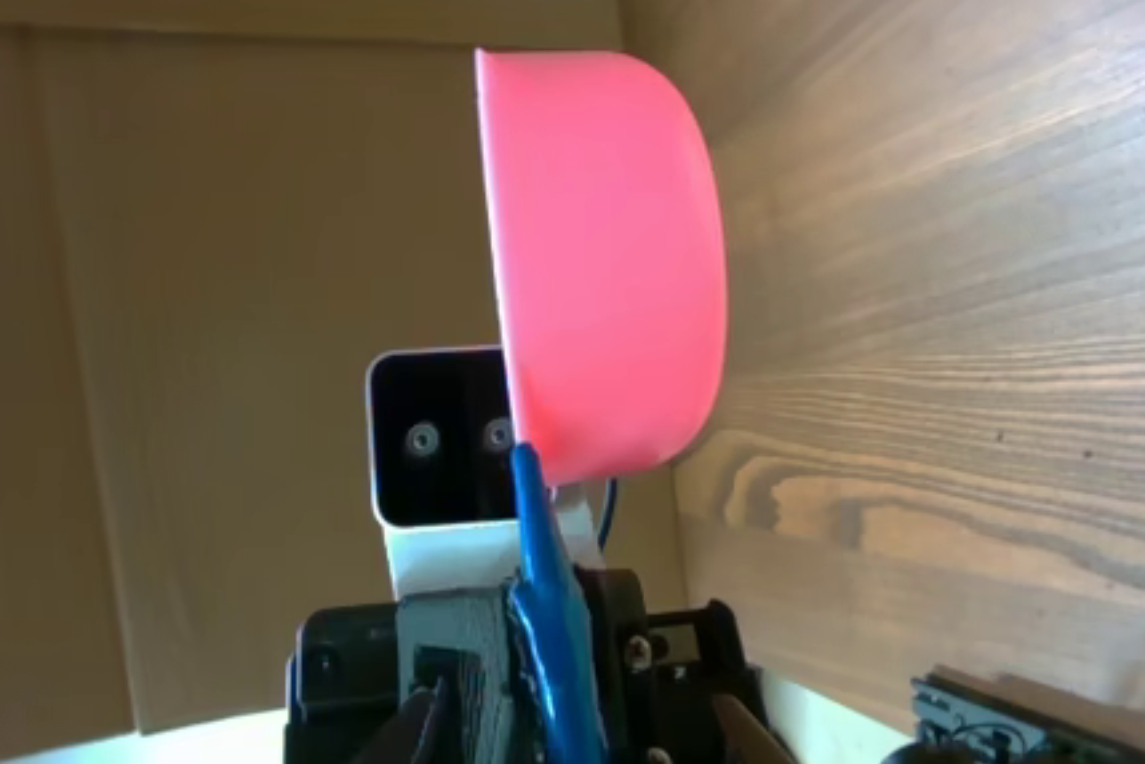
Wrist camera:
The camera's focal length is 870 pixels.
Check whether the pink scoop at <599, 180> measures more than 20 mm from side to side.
Yes.

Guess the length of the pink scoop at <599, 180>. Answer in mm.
69

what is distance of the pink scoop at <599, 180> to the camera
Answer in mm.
131

